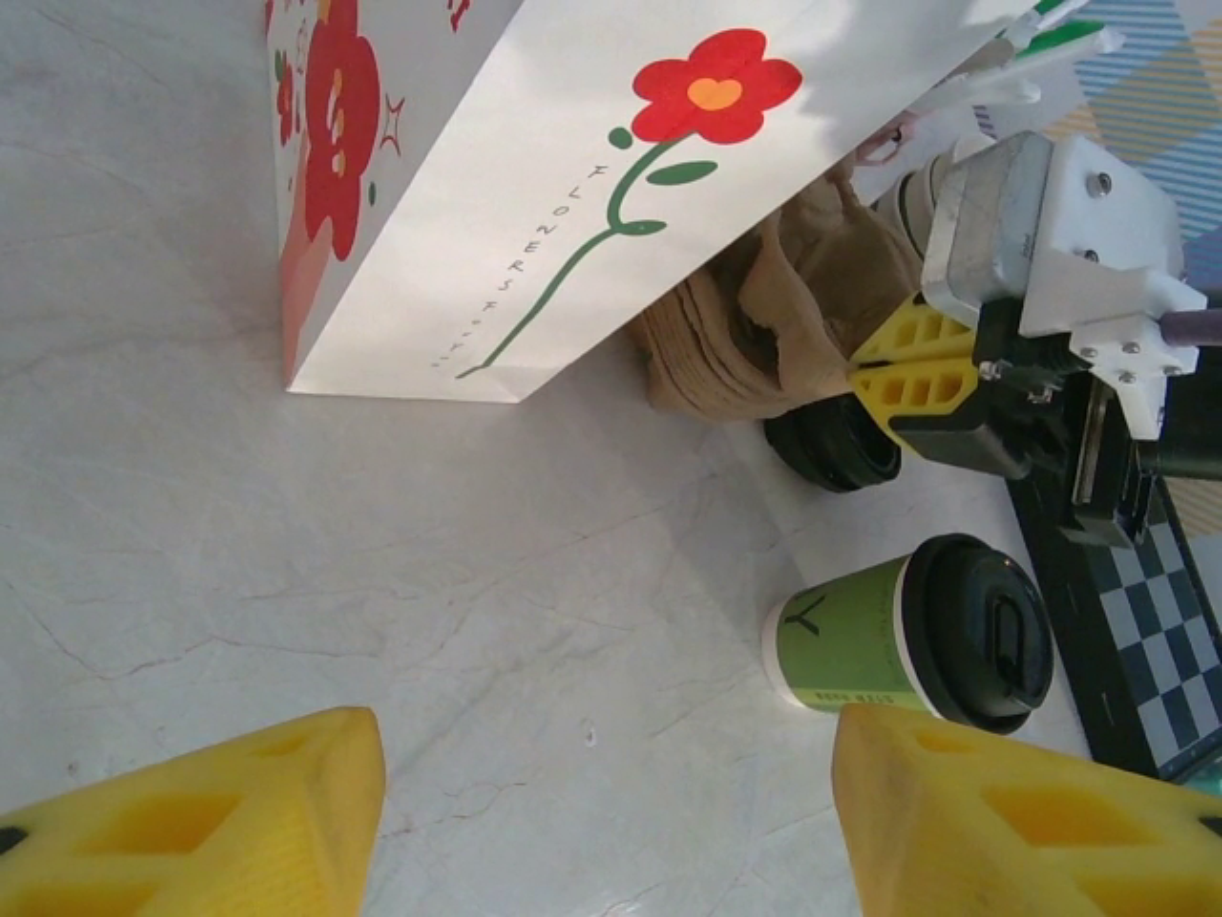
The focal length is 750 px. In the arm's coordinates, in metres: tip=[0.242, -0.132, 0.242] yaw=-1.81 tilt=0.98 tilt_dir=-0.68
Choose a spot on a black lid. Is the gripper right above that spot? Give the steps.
Black lid: pixel (978, 629)
Where the gripper would land: (264, 764)
Gap right in the picture ≈ 0.249 m
Gap up in the picture ≈ 0.051 m
Picture right, in the arm's axes = (cos(yaw), sin(yaw)) = (cos(-1.81), sin(-1.81)) = (-0.237, -0.972)
Picture up, in the arm's axes = (-sin(yaw), cos(yaw)) = (0.972, -0.237)
Move = gap right * picture right + gap up * picture up = 0.249 * (-0.237, -0.972) + 0.051 * (0.972, -0.237) = (-0.009, -0.254) m
Target = tip + move = (0.242, -0.132) + (-0.009, -0.254) = (0.233, -0.386) m
Length of the move = sqrt((-0.009)^2 + (-0.254)^2) = 0.254 m
Lined up (within 0.02 m)? 0.254 >= 0.02, so no
